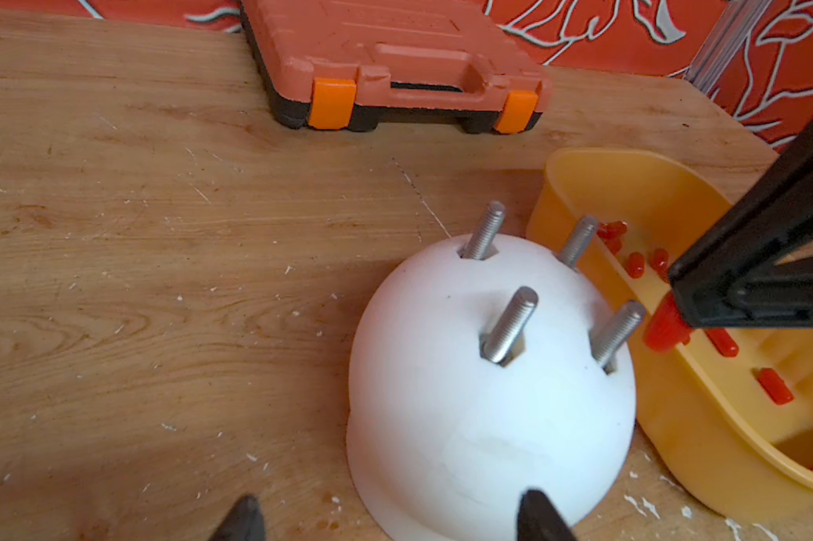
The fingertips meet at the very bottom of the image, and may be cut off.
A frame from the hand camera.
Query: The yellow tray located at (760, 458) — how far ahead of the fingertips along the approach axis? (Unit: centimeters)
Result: I'd say 10.7 centimeters.
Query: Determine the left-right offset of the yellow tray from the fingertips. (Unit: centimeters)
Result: From here, 17.2 centimeters to the right.
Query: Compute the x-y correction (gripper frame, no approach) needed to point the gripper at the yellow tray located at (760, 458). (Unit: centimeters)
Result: It's 17.2 centimeters to the right and 11.3 centimeters down in the gripper's frame.
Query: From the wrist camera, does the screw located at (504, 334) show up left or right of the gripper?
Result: Right, judging by the image.
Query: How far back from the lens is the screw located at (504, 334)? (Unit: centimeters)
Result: Depth: 16.7 centimeters.
